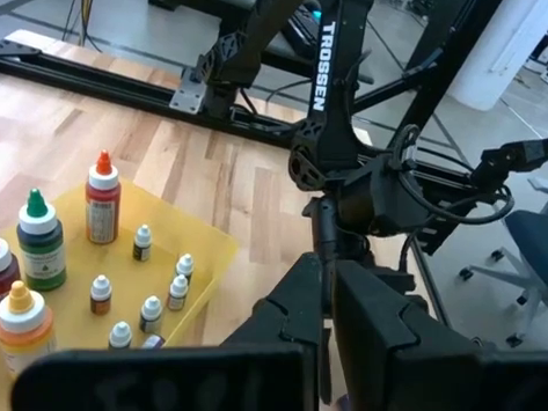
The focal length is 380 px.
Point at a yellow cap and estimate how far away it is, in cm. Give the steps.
Pixel: (21, 299)
Endpoints: (20, 280), (20, 313)
Apparent size = 313 - 280 = 33 px
True size ≈ 2.3 cm
Distance from the camera = focal length * true size / apparent size = 380 * 2.3 / 33 = 26.5 cm
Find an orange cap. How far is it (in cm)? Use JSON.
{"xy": [103, 169], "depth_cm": 38.2}
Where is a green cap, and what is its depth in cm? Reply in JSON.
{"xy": [36, 210], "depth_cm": 31.7}
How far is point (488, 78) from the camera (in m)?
3.902
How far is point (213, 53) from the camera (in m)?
0.628
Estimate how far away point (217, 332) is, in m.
0.405
